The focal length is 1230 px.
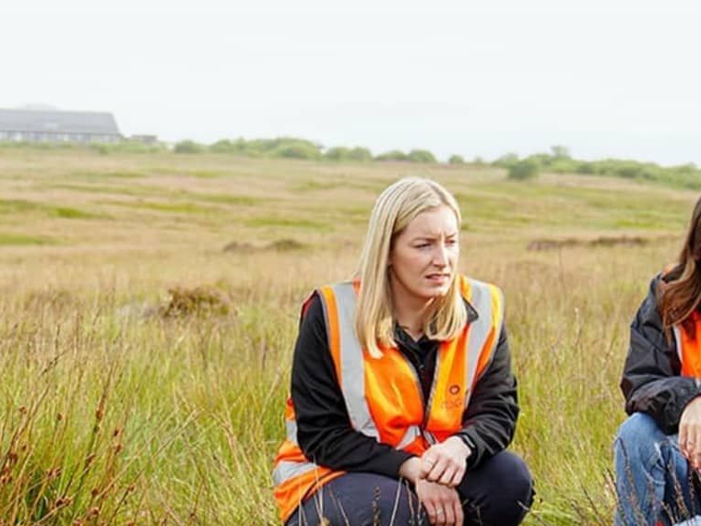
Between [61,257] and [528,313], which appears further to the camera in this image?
[61,257]

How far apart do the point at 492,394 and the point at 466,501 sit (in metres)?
0.40

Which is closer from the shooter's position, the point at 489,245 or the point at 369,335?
the point at 369,335

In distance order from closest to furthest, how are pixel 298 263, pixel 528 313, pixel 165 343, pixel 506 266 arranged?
pixel 165 343 < pixel 528 313 < pixel 506 266 < pixel 298 263

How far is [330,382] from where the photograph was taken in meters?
4.46

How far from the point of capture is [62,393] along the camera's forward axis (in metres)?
4.57

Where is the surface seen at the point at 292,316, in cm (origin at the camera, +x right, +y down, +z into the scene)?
(-57, 51, 1204)

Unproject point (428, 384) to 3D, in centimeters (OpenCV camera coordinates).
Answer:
(28, 44, 455)

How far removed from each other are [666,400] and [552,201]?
6329cm

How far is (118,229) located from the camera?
157ft

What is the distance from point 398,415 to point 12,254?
31.3 m

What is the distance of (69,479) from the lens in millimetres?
3928

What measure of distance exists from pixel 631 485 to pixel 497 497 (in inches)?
18.8

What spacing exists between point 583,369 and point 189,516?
12.7 ft

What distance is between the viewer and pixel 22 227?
47072 millimetres

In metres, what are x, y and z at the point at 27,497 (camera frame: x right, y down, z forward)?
(-1.07, 0.77, 4.05)

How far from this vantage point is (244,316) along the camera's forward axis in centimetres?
1205

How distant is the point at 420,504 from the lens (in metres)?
4.24

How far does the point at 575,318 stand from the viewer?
10.8m

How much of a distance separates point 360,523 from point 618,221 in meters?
54.4

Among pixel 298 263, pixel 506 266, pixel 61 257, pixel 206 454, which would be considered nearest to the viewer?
pixel 206 454

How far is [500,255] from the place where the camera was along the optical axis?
26791 millimetres

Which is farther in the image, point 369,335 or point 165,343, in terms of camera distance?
point 165,343
